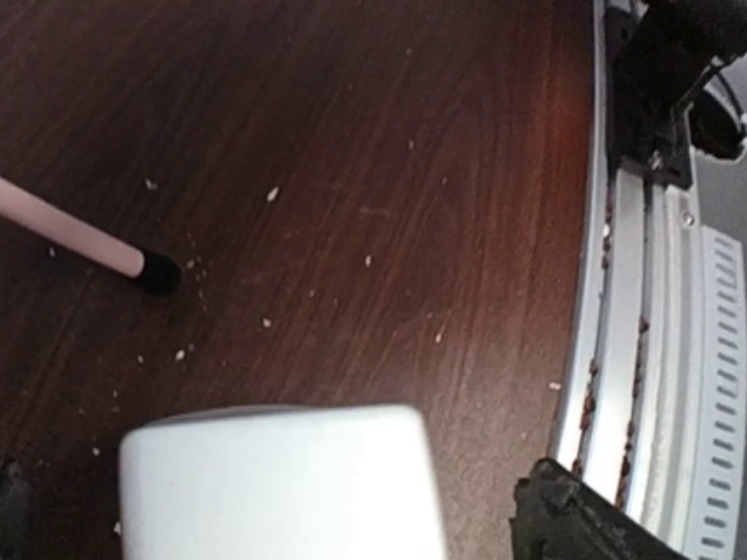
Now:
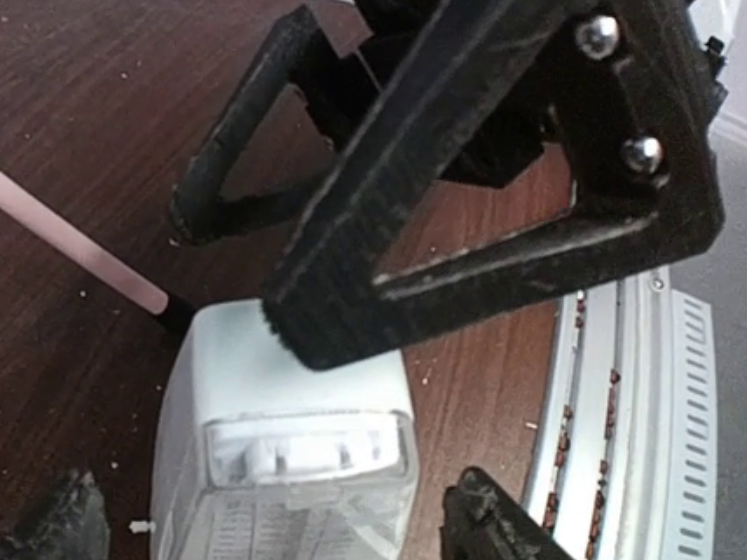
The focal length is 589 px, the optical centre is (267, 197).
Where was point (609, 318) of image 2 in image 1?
[637, 257]
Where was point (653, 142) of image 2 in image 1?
moved
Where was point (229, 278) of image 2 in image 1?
[215, 223]
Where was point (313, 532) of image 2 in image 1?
out of view
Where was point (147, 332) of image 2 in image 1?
[124, 294]
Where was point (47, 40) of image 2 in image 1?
out of view
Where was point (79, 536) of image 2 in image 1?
on the gripper
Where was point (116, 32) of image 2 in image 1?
out of view
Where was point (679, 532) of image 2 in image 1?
[706, 502]
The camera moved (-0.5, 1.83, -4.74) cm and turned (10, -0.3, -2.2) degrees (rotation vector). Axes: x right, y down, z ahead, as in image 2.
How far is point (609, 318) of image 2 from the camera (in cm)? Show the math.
In image 1: (637, 257)
Lens distortion: too large to triangulate
Depth ≈ 34.5 cm
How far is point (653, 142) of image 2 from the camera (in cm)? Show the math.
In image 1: it moved, so can't triangulate
Depth ≈ 7.8 cm
